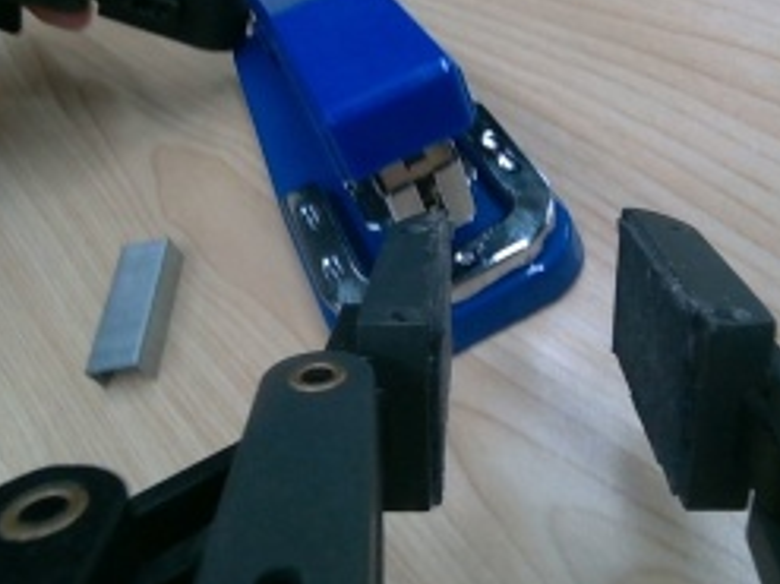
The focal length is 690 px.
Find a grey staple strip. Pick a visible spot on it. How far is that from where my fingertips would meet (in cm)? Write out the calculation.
Where the fingertips would meet: at (536, 273), depth: about 11.2 cm
Grey staple strip: at (137, 314), depth: about 15.6 cm
Ahead = object depth - fingertip depth = 15.6 - 11.2 = 4.4 cm
Right of the fingertips: about -8.8 cm
Down from the fingertips: about 1.2 cm
Total distance = sqrt(ahead^2 + right^2 + down^2) = sqrt(4.4^2 + (-8.8)^2 + 1.2^2) = 9.9 cm
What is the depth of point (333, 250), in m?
0.15
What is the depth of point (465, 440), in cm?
13.1
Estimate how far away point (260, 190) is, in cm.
18.7
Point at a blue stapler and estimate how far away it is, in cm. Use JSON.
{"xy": [383, 146], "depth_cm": 10.9}
